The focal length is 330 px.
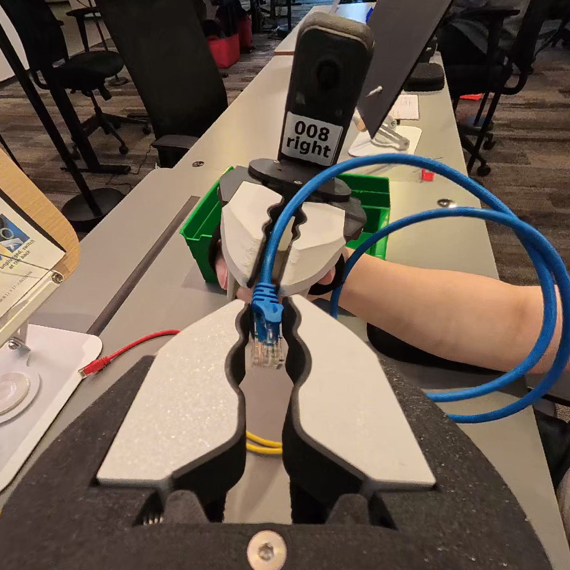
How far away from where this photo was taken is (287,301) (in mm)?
123

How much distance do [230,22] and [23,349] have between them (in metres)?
5.020

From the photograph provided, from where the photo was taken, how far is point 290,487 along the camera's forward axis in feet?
1.029

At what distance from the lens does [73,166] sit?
6.129 feet

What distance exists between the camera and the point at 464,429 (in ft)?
1.169

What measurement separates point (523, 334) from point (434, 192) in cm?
44.8

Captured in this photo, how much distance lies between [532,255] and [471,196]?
1.986 feet

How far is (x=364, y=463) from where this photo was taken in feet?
0.207

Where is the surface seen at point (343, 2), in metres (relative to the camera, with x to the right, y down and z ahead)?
(0.649, -3.187, 4.241)

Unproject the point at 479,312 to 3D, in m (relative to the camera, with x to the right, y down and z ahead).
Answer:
(0.205, 0.034, 0.354)

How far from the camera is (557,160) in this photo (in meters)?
2.289

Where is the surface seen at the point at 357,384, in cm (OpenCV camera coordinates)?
(1.9, 2.7, 8.4)

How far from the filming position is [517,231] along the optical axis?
175 mm

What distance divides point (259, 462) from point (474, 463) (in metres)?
0.319

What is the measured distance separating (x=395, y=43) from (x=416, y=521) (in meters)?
0.924

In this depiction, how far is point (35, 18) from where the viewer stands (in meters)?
2.248

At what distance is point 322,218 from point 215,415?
140mm

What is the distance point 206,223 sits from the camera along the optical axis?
546 millimetres
